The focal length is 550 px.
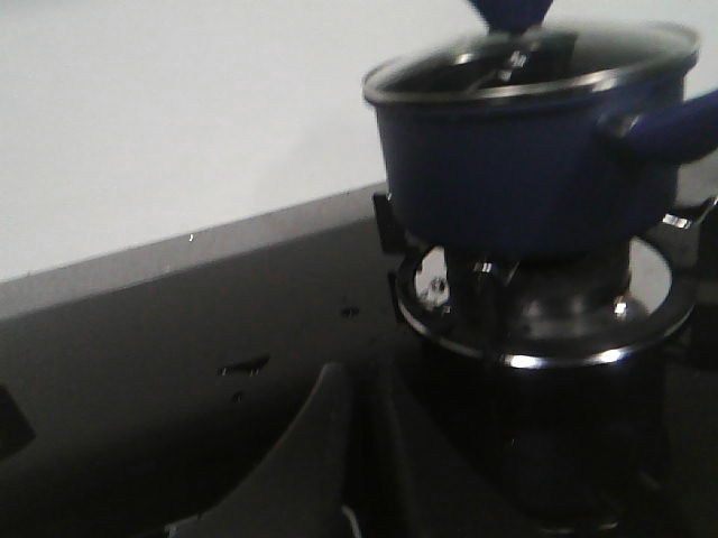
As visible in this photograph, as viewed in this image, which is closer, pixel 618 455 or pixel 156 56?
pixel 618 455

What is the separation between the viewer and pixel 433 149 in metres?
0.259

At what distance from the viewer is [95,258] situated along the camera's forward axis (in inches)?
21.04

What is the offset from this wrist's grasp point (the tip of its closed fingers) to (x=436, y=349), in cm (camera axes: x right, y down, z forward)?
(4.5, 2.6, 20.4)

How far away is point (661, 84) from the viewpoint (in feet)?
0.753

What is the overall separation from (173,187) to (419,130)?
34.6 centimetres

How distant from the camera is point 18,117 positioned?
478mm

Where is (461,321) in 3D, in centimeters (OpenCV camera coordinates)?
(6.0, 4.4, 32.6)

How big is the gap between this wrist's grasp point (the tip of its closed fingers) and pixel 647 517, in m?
0.160

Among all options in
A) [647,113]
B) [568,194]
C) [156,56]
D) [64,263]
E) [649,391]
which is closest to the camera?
[647,113]

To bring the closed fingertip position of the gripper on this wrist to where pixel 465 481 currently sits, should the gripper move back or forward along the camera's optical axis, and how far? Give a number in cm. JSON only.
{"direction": "back", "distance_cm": 4.3}

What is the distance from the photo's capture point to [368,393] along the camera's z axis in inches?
4.05

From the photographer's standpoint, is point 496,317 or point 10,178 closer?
point 496,317

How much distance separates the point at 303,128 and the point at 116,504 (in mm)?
377

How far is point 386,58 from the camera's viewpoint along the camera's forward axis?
0.545m

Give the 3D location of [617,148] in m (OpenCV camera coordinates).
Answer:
(0.106, -0.040, 0.228)

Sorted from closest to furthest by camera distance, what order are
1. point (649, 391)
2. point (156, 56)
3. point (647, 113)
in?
point (647, 113)
point (649, 391)
point (156, 56)

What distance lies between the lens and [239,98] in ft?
1.706

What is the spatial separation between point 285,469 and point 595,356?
9.58 inches

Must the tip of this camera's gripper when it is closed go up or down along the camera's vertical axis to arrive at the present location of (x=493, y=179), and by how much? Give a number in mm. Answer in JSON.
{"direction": "up", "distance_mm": 63}

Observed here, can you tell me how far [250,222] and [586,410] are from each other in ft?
1.224

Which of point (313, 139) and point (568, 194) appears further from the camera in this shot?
point (313, 139)

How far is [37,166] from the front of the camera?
498mm

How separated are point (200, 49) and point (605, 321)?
39.9 centimetres

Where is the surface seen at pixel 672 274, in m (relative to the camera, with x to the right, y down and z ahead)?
(0.187, 0.016, 0.334)

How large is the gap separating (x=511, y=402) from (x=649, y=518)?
78 millimetres

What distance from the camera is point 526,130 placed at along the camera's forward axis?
0.765ft
